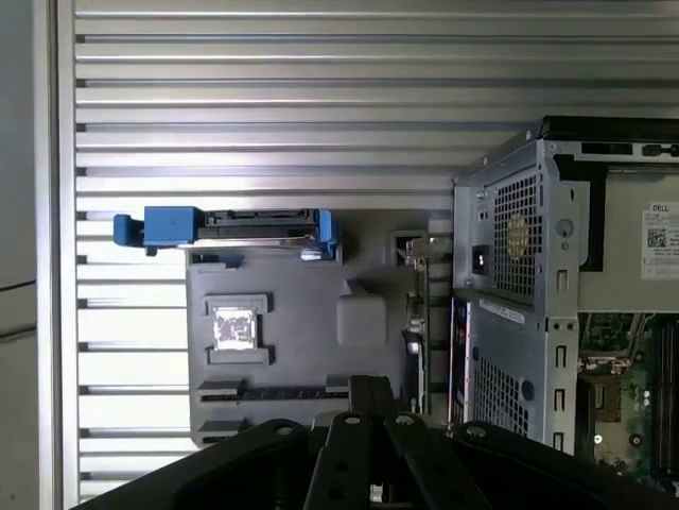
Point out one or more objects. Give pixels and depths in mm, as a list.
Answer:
- small square silver processor chip (231, 328): 358 mm
- ram (419, 320): 304 mm

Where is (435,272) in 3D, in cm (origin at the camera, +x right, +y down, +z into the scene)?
(8.6, 1.1, 37.8)

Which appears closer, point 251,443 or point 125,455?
point 251,443

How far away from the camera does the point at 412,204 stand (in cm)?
37.7

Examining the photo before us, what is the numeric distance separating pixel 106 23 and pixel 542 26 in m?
0.393

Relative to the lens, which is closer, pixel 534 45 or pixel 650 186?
pixel 650 186

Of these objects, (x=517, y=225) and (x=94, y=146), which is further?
(x=94, y=146)

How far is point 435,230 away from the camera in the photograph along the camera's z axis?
378 mm

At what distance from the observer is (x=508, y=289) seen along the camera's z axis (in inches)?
11.33

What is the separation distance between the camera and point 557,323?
20.9 cm

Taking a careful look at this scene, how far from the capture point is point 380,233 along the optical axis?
0.372 m

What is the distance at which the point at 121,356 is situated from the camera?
0.377 meters

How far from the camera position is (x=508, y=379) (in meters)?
0.250

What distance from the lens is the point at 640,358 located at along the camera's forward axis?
0.371 meters

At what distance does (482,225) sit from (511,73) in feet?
0.494

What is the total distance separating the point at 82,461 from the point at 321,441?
0.382 metres

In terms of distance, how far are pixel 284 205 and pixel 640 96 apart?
0.338 meters

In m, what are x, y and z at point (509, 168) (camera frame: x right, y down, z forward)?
(0.112, -0.061, 0.277)
